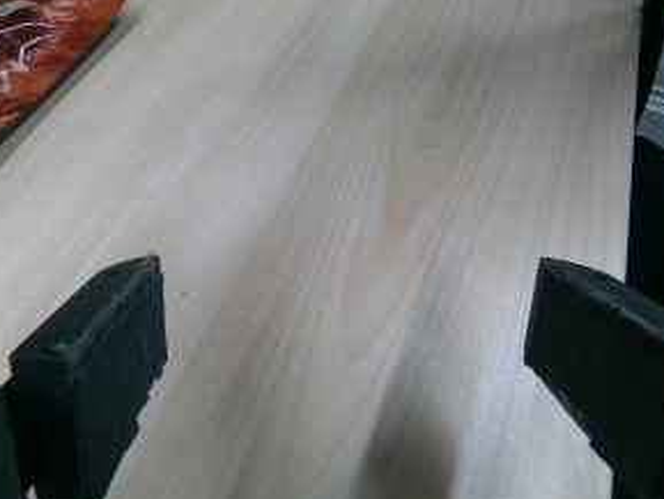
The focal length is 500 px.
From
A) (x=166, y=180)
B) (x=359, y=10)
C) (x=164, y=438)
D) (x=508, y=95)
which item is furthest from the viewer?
(x=359, y=10)

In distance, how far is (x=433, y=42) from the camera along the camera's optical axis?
0.206 m

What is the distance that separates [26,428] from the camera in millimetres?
62

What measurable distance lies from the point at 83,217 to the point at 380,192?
92 millimetres

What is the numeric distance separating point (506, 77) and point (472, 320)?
108 millimetres

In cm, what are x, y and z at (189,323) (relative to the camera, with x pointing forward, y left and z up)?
(13.2, 3.8, -2.0)

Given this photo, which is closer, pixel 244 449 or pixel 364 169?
pixel 244 449

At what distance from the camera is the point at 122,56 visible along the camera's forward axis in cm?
18.6

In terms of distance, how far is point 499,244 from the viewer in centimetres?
15.6

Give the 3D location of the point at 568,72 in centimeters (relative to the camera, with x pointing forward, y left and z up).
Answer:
(20.4, -9.4, 7.0)

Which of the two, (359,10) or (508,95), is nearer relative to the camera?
(508,95)

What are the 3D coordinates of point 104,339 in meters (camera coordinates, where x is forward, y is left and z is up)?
(0.069, 0.032, -0.013)

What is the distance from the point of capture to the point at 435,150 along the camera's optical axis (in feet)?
0.572

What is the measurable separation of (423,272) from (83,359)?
0.103 metres

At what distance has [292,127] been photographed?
174 mm

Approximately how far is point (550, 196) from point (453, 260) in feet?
0.145

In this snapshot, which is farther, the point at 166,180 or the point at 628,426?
the point at 166,180

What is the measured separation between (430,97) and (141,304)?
0.469ft

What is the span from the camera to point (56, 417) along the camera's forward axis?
0.205 ft

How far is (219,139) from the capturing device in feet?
0.550

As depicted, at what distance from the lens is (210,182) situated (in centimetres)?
15.8

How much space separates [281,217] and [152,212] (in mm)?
39

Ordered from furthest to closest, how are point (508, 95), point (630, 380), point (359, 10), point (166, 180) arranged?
point (359, 10) > point (508, 95) > point (166, 180) > point (630, 380)
